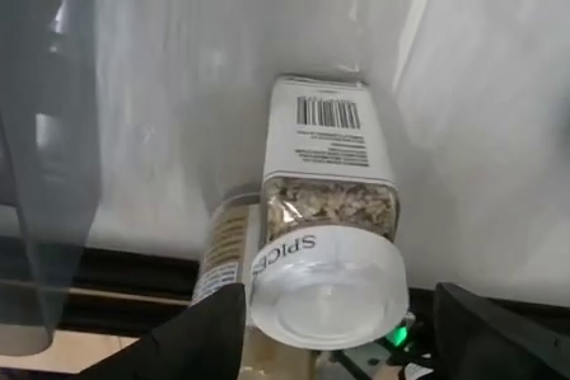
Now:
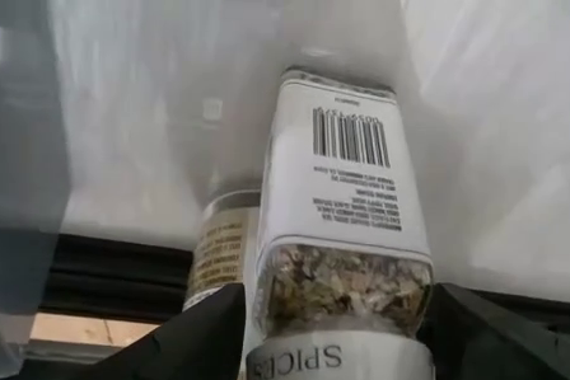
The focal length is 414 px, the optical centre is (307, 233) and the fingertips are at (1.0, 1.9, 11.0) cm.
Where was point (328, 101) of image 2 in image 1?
[311, 92]
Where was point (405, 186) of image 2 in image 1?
[373, 140]
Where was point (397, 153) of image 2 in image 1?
[368, 120]
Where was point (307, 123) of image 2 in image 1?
[292, 105]
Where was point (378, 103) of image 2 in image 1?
[352, 91]
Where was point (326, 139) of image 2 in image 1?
[307, 114]
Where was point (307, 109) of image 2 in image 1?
[292, 97]
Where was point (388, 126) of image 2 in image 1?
[360, 105]
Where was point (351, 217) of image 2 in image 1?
[327, 160]
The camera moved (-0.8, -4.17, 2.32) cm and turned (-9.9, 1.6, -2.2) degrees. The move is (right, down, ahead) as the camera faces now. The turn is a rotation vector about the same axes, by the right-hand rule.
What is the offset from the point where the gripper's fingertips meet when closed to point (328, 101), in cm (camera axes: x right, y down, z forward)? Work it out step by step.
In image 1: (311, 92)
Lens distortion: small
With the camera's turn undone = (311, 92) rotated by (9.9, -1.6, 2.2) degrees = (307, 6)
Shift in y = 6 - 101 = -95 px
Pixels from centre = 6 - 233 = -227 px
Depth = (focal length * move down - pixels from centre * move ahead) / shift = (414 * (-4.17) - (-227) * 2.32) / (-95) = (-1726.38 - (-526.64)) / (-95) = -1199.74 / (-95) = 12.6 cm
Right of the camera = (x - centre x) * depth / focal length = (328 - 307) * 12.6 / 414 = 0.6 cm
Down from the camera = (y - centre y) * depth / focal length = (101 - 233) * 12.6 / 414 = -4.0 cm
Offset = (right, down, depth) - fingertips = (0.6, -4.0, 12.6) - (1.0, 1.9, 11.0) = (-0.4, -5.9, 1.6) cm
Between the fingers? no
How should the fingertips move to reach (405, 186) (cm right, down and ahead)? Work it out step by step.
In image 1: (373, 140)
Lens distortion: small
With the camera's turn undone = (373, 140) rotated by (9.9, -1.6, 2.2) degrees = (370, 64)
Shift in y = 64 - 186 = -122 px
Pixels from centre = 64 - 233 = -169 px
Depth = (focal length * move down - pixels from centre * move ahead) / shift = (414 * (-4.17) - (-169) * 2.32) / (-122) = (-1726.38 - (-392.08)) / (-122) = -1334.3 / (-122) = 10.9 cm
Right of the camera = (x - centre x) * depth / focal length = (405 - 307) * 10.9 / 414 = 2.6 cm
Down from the camera = (y - centre y) * depth / focal length = (186 - 233) * 10.9 / 414 = -1.2 cm
Offset = (right, down, depth) - fingertips = (2.6, -1.2, 10.9) - (1.0, 1.9, 11.0) = (1.6, -3.1, -0.1) cm
Between the fingers? no
